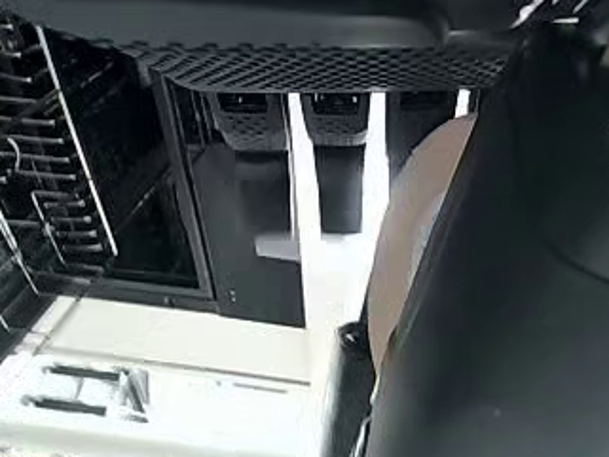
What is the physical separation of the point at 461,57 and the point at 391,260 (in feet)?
0.15

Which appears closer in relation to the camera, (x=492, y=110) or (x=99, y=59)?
(x=492, y=110)

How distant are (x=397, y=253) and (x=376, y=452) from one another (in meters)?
0.04

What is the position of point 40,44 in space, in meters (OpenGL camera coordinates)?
(-0.228, 0.162, -0.535)

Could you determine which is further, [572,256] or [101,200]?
[101,200]

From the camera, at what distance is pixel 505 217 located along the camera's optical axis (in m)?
0.06

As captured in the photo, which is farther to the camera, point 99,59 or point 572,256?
point 99,59

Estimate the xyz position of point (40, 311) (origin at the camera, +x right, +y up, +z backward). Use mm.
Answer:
(-265, -84, -636)

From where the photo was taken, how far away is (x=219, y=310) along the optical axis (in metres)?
0.72

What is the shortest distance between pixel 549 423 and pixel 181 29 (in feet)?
0.20

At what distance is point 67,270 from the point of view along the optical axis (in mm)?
675

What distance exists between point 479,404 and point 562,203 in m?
0.03

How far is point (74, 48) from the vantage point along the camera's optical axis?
534 millimetres

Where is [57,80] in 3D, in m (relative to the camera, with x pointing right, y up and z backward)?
(-0.222, 0.136, -0.556)

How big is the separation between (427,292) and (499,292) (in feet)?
0.04

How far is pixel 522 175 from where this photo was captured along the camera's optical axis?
0.06 m

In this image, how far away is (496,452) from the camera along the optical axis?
0.07 m

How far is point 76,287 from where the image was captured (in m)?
0.68

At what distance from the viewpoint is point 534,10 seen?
0.06 m

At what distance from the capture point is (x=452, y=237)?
0.218ft
